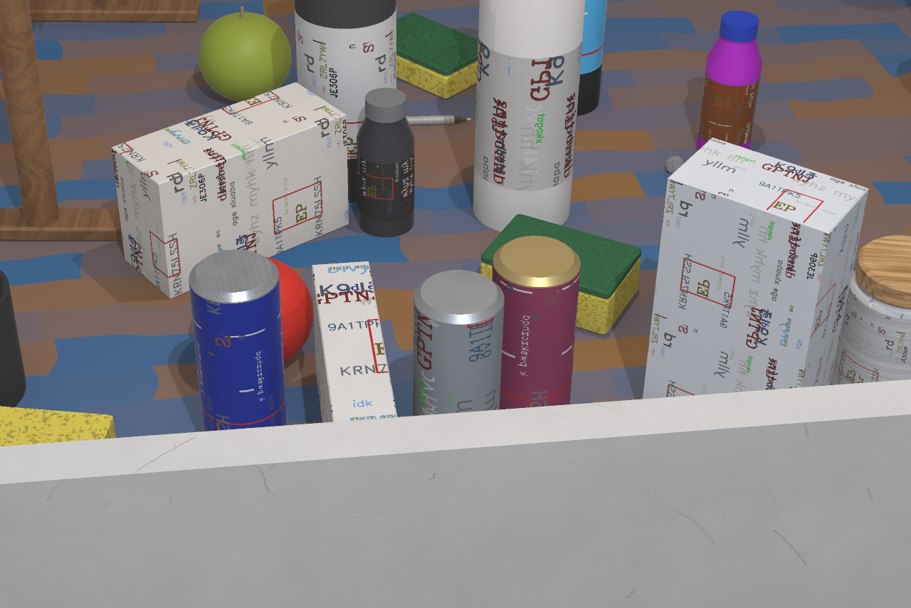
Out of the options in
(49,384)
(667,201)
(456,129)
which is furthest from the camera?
(456,129)

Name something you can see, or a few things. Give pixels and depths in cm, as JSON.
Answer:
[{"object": "sponge", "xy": [435, 56], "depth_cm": 140.7}]

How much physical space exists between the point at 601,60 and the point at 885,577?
79.4cm

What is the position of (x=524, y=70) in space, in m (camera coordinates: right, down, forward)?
(0.050, -0.167, 1.152)

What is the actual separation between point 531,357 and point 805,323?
0.17 meters

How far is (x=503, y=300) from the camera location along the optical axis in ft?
3.09

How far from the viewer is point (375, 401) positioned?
3.045ft

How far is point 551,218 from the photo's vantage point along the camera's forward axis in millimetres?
1233

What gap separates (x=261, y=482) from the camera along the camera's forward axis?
0.57 metres

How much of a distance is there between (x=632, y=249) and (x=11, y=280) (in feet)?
1.47

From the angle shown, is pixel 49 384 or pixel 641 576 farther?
pixel 49 384

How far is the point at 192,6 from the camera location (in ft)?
4.98

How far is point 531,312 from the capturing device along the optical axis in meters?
0.96

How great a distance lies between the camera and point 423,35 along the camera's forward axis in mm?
1440

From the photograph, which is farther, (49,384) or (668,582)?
(49,384)

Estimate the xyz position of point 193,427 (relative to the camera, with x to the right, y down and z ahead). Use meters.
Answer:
(-0.170, 0.080, 1.043)

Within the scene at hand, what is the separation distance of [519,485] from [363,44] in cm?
65.8

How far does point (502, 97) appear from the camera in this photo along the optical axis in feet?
3.84
